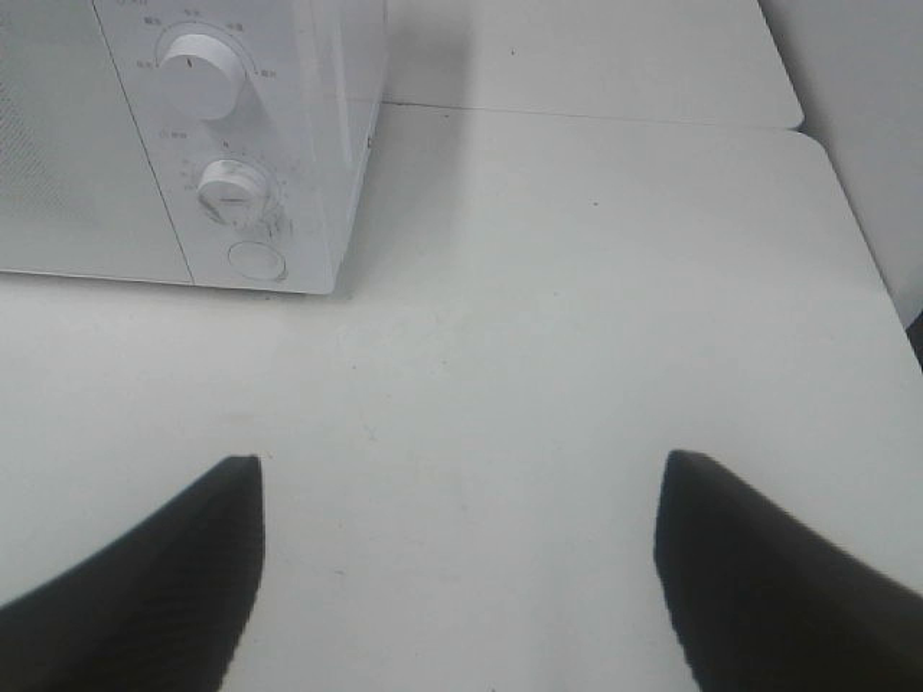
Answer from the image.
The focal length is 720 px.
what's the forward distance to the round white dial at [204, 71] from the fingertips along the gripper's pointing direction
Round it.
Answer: 0.26 m along the approach axis.
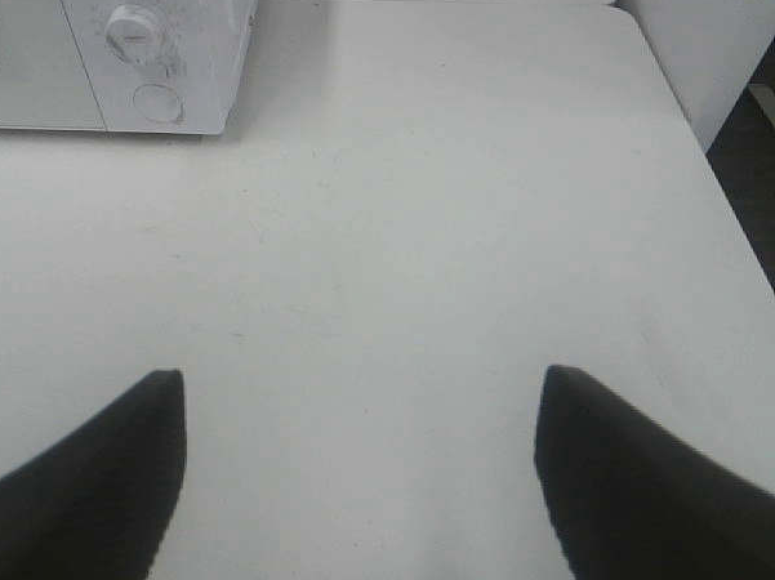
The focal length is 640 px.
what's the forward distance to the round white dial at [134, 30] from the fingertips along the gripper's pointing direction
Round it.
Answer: 0.35 m along the approach axis.
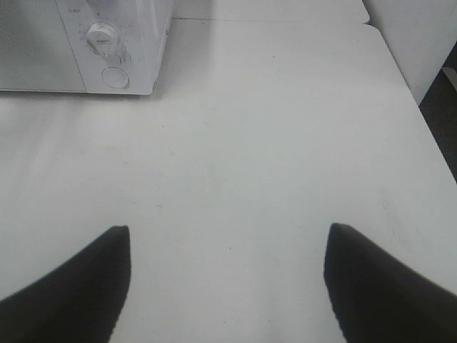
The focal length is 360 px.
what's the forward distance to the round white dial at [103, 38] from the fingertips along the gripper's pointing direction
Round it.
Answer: 0.35 m along the approach axis.
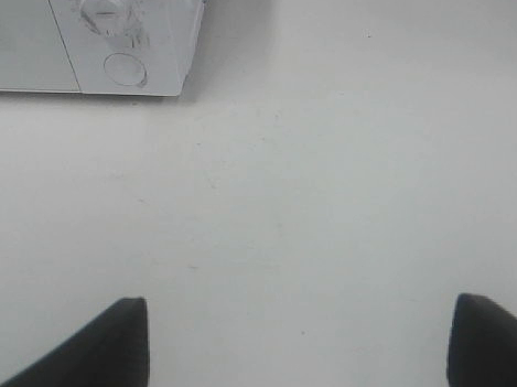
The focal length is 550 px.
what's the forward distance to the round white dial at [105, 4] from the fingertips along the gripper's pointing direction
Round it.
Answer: 0.35 m along the approach axis.
